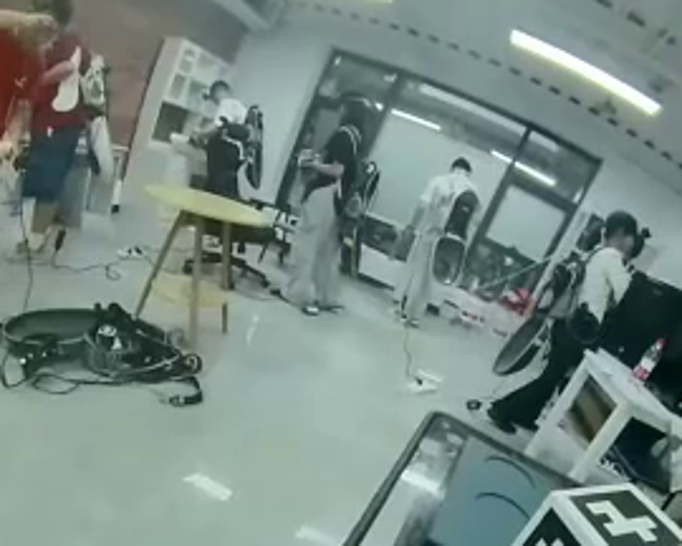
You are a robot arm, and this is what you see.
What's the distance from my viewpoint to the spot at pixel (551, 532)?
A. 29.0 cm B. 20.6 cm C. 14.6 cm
C. 14.6 cm
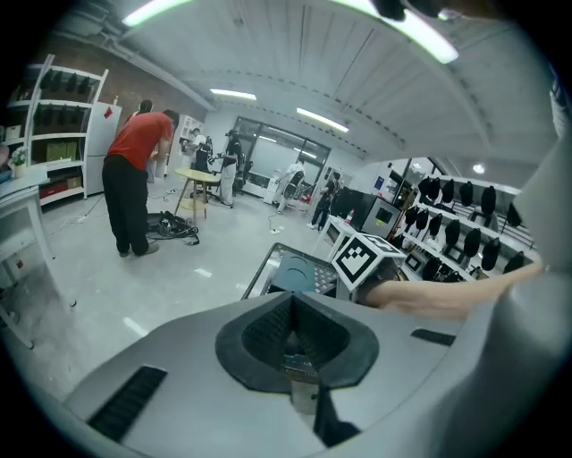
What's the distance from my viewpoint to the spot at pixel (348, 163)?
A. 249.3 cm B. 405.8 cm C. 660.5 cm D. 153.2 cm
B. 405.8 cm
